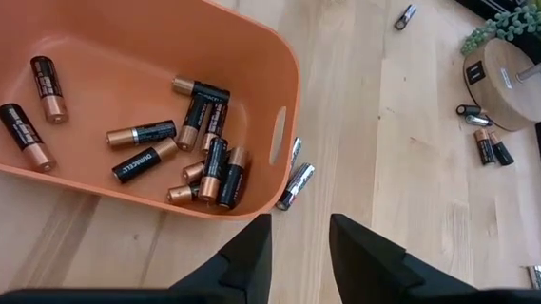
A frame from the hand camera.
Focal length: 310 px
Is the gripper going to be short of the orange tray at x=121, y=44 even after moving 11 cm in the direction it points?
Yes
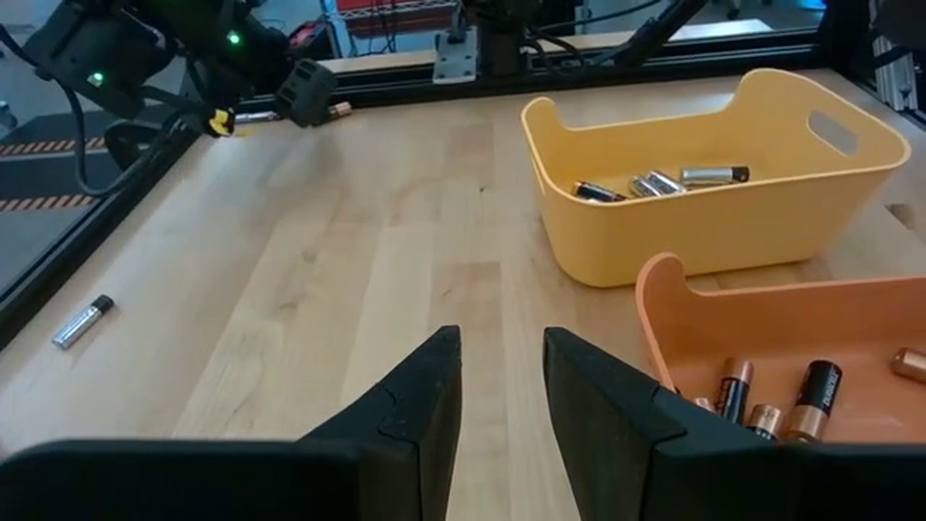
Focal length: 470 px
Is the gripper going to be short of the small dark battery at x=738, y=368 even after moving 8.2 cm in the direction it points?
Yes
